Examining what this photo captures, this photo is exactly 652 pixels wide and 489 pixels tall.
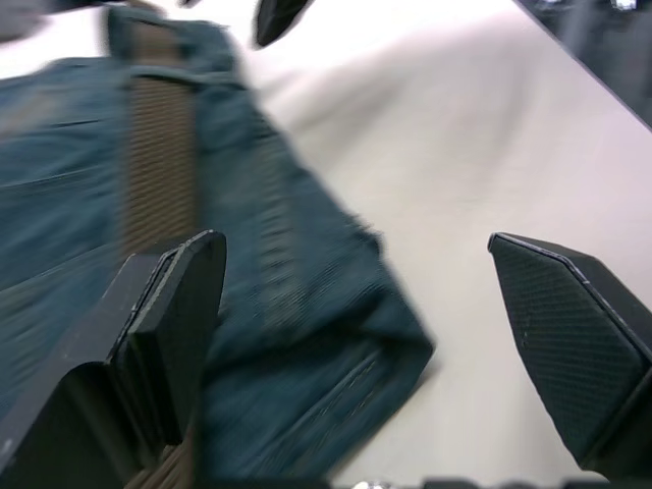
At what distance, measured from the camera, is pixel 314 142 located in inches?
9.75

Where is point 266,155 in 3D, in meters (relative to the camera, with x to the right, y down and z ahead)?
(-0.033, -0.050, 0.228)

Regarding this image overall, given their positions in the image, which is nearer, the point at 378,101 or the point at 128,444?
the point at 128,444

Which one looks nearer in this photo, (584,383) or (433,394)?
(584,383)

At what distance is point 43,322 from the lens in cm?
16.8

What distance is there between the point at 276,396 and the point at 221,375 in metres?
0.021

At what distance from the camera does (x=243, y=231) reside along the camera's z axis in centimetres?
18.1

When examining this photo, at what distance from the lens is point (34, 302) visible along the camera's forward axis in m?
0.177

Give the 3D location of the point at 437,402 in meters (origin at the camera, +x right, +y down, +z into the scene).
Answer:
(0.037, 0.052, 0.128)

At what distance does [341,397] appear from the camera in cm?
13.1

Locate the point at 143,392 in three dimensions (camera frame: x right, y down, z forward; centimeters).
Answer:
(-2.8, 2.3, 6.1)

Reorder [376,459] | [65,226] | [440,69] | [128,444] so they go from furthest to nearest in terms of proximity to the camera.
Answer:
[440,69], [65,226], [376,459], [128,444]

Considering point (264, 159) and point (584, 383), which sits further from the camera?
point (264, 159)

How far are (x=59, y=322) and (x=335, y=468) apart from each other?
0.129 meters

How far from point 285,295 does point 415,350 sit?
5.0 centimetres

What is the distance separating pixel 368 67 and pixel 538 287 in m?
0.269

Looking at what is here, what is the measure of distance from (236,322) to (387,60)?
252mm

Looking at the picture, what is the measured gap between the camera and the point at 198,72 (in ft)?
0.889

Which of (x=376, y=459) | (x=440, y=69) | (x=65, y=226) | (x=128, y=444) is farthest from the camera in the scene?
(x=440, y=69)

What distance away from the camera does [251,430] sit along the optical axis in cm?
12.6

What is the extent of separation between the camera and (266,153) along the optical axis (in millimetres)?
230

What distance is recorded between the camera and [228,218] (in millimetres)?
191

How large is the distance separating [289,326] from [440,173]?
119 mm
